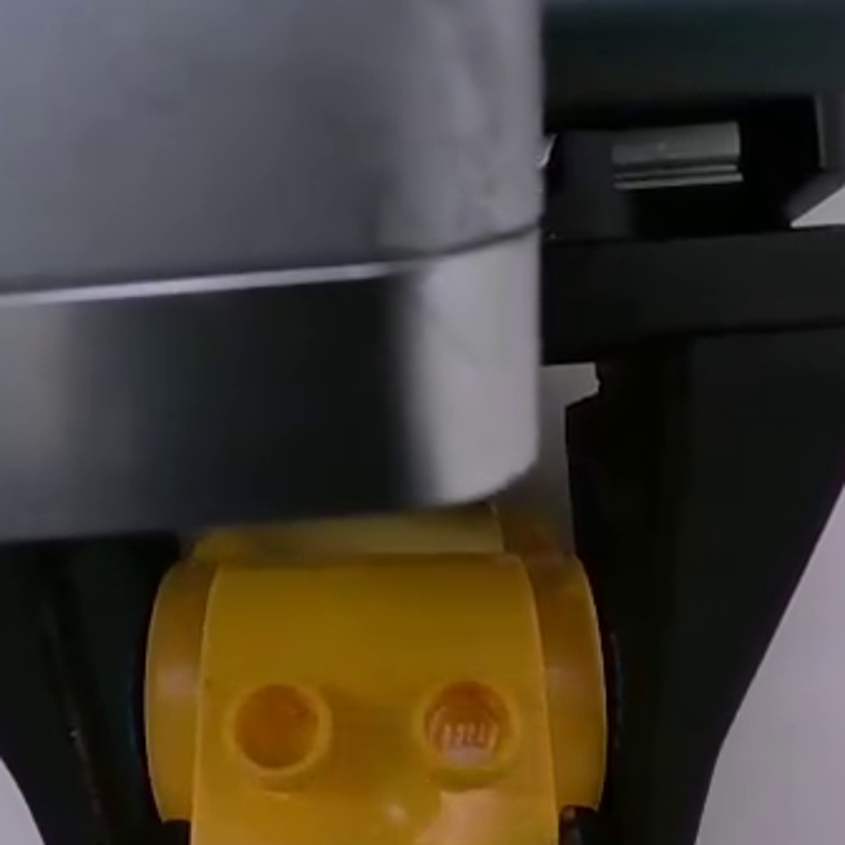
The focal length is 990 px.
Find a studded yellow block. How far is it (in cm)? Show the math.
Location: (375, 707)
Edges: (162, 807), (559, 807)
Size in the image = 559 - 162 = 397 px
Actual size ≈ 3.7 cm
Depth = focal length × actual size / size in the image = 990 × 3.7 / 397 = 9.2 cm
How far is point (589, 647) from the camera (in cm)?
9.7
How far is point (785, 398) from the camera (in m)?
0.088
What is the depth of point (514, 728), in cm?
8.7
